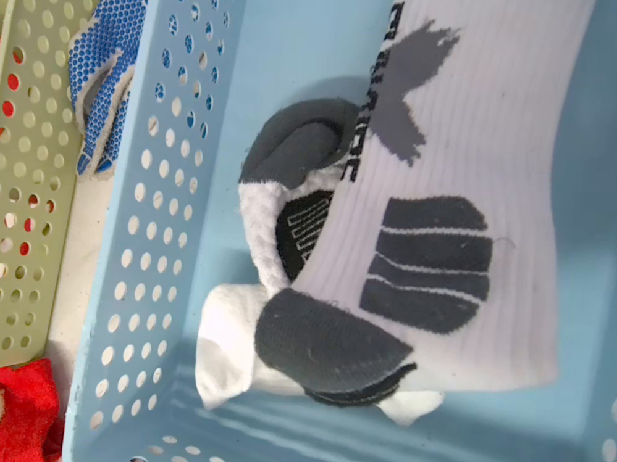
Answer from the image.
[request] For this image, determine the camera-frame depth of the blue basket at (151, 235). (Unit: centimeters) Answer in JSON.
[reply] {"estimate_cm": 20.0}
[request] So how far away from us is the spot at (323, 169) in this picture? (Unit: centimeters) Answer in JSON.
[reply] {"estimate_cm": 22.7}
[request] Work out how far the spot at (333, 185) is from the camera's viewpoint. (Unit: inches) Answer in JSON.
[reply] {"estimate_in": 9.0}
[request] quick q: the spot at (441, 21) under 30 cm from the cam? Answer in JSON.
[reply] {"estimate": true}
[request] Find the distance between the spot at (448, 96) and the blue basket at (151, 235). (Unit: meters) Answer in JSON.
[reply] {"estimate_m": 0.151}
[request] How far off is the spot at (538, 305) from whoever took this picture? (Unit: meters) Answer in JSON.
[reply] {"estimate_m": 0.163}
